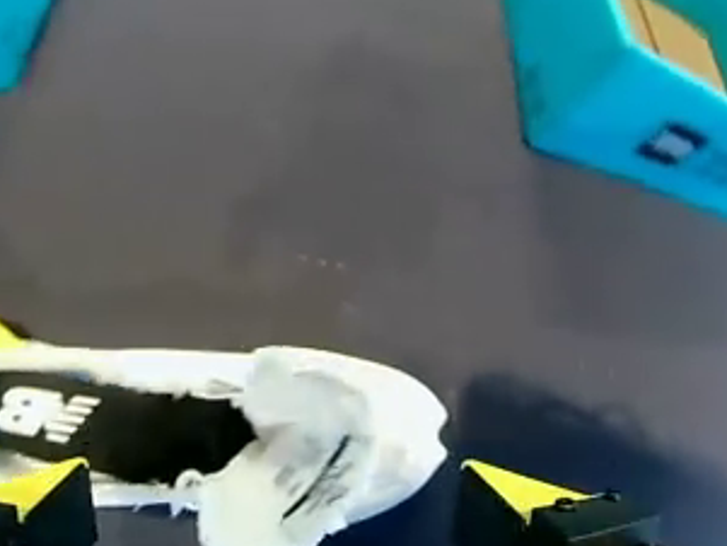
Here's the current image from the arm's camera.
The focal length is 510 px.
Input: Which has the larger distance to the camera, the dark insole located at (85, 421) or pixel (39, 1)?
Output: pixel (39, 1)
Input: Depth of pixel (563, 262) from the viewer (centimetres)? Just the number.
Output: 37.8
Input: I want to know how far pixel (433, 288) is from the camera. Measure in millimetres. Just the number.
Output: 343
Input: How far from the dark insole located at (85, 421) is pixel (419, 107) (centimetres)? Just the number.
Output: 31.8
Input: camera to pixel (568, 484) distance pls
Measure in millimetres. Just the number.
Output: 334
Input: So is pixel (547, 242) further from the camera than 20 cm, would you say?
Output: Yes.
